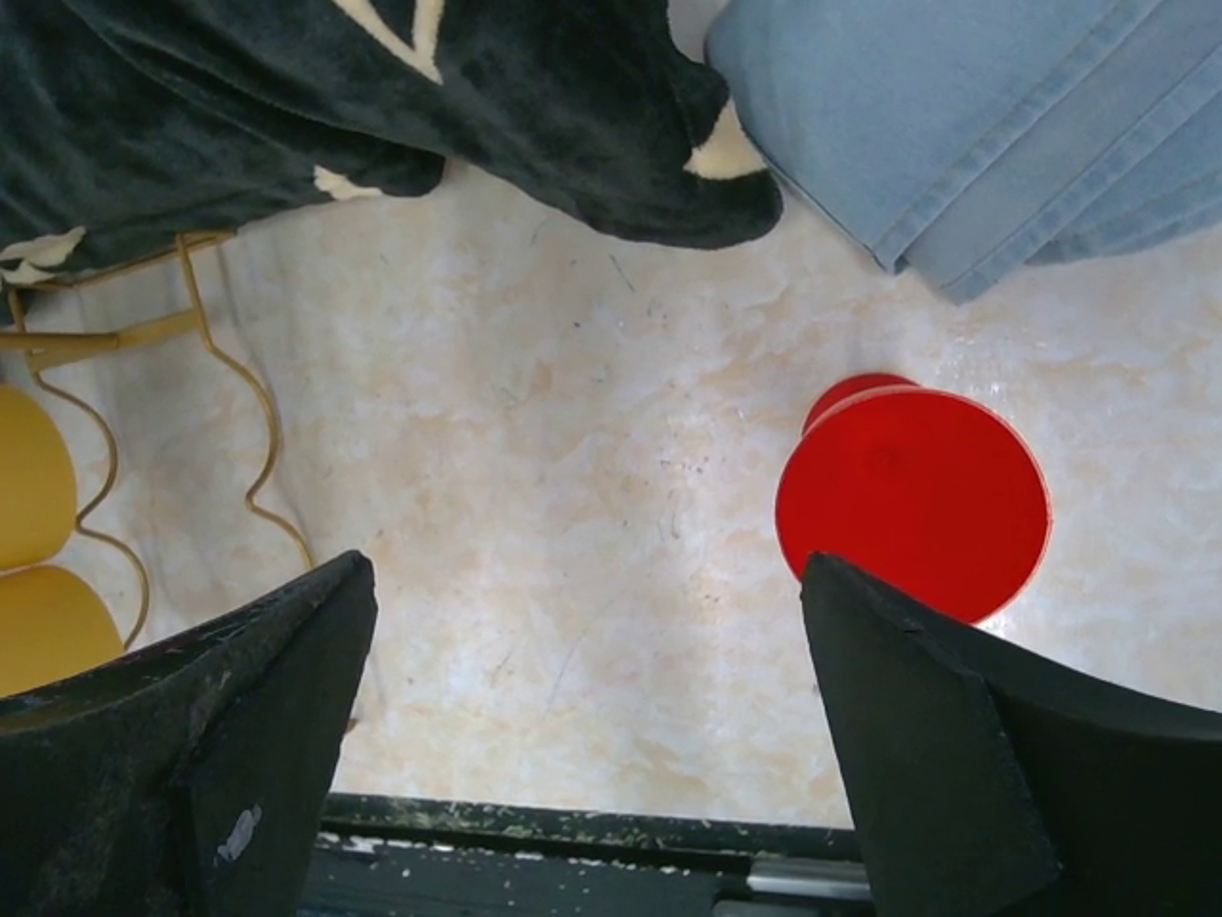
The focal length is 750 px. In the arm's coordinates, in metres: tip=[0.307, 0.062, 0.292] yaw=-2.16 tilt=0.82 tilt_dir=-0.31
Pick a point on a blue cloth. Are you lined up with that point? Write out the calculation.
Blue cloth: at (978, 138)
Going straight down, the gripper lands at: (740, 455)
Gap right in the image ≈ 0.107 m
Gap up in the image ≈ 0.147 m
Image right, in the arm's axes = (cos(yaw), sin(yaw)) = (cos(-2.16), sin(-2.16)) = (-0.556, -0.831)
Image up, in the arm's axes = (-sin(yaw), cos(yaw)) = (0.831, -0.556)
Move = gap right × image right + gap up × image up = 0.107 × (-0.556, -0.831) + 0.147 × (0.831, -0.556) = (0.063, -0.171) m
Target = tip + move = (0.307, 0.062) + (0.063, -0.171) = (0.370, -0.109) m
Length of the move = √(0.063² + (-0.171)²) = 0.182 m
Lined up (within 0.02 m)? 0.182 ≥ 0.02, so no
